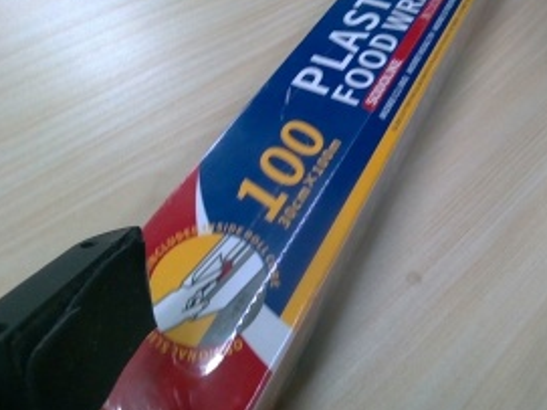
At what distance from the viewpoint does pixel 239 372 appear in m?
0.122

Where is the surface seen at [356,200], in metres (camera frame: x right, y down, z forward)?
(0.028, -0.001, 0.146)

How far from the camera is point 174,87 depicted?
0.226m

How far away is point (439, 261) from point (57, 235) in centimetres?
15.5

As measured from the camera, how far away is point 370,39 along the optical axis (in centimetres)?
18.0

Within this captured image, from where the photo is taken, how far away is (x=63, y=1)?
26.0cm

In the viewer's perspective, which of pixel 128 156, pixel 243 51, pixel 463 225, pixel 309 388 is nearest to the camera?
pixel 309 388

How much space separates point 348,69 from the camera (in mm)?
173

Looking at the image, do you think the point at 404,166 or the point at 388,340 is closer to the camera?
the point at 388,340

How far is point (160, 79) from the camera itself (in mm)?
228

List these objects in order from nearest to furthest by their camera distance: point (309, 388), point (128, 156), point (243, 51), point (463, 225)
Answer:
point (309, 388)
point (463, 225)
point (128, 156)
point (243, 51)

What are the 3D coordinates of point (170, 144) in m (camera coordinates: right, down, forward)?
(-0.047, -0.028, 0.208)

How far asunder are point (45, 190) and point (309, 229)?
122 mm

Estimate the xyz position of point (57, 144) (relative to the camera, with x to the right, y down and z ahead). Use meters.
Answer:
(-0.096, -0.027, 0.208)

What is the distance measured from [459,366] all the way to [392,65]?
118mm

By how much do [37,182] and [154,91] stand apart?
0.068 meters

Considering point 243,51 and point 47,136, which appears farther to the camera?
point 243,51

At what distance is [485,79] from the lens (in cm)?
22.7

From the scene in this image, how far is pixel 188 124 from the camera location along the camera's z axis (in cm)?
21.4

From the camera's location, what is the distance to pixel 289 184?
149mm

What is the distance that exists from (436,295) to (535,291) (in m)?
0.041

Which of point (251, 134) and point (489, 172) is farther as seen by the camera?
point (489, 172)

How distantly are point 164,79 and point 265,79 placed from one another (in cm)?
5.1
